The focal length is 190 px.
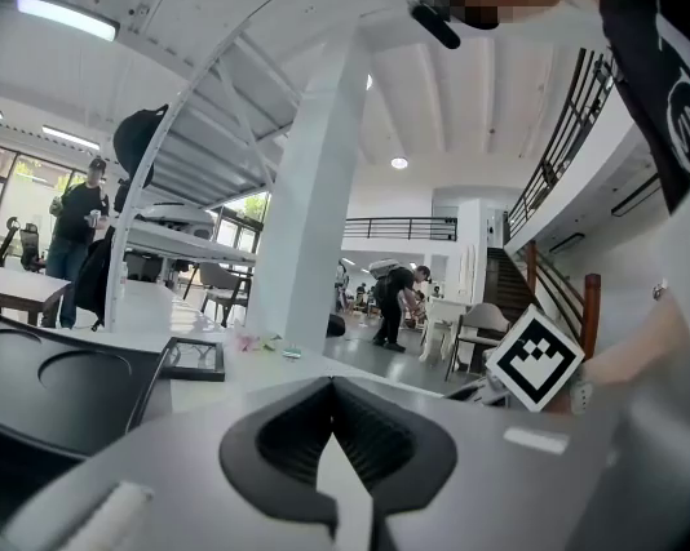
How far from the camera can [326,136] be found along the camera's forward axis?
2.102 feet

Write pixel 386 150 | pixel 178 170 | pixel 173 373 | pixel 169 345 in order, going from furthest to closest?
pixel 386 150 → pixel 178 170 → pixel 169 345 → pixel 173 373

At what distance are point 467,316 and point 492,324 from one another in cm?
27.7

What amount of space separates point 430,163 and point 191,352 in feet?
26.181

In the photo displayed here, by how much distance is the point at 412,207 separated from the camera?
6458 mm

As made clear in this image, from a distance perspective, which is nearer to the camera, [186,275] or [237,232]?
[186,275]

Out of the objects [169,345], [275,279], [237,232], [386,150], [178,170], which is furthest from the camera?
[386,150]

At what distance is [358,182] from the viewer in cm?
737.3

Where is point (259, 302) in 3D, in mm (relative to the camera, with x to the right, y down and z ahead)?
(-300, 95, 639)

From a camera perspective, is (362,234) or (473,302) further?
(362,234)

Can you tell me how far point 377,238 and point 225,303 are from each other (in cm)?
610.2

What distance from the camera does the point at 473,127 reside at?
4433 mm

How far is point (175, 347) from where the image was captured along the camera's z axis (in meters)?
0.281

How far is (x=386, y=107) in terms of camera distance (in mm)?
4318

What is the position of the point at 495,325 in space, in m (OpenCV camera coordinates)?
(1.500, 0.488, 1.659)

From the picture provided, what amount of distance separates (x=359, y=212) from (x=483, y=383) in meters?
7.555

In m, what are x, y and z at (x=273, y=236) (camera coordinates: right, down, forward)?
(-0.253, -0.139, 0.657)

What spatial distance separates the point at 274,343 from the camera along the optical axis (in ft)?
1.450

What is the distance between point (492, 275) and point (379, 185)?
6124 mm

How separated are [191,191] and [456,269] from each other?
445.3 centimetres

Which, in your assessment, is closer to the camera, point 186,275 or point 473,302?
point 473,302

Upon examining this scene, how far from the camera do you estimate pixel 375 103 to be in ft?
13.761

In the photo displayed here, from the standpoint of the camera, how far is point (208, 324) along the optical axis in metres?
0.950
